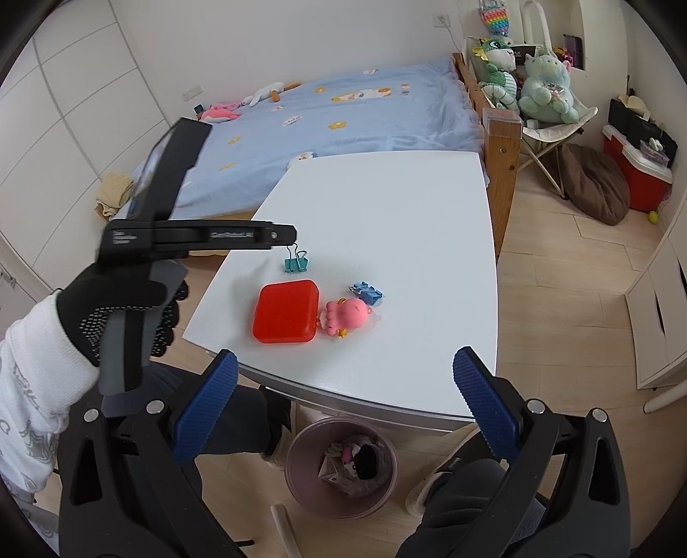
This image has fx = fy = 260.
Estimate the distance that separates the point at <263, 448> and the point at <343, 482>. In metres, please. 0.202 metres
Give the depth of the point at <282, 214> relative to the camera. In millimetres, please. 382 millimetres
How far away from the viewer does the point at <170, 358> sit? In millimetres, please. 904 millimetres
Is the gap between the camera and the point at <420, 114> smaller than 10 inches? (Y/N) N
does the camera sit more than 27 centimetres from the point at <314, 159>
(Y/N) Y
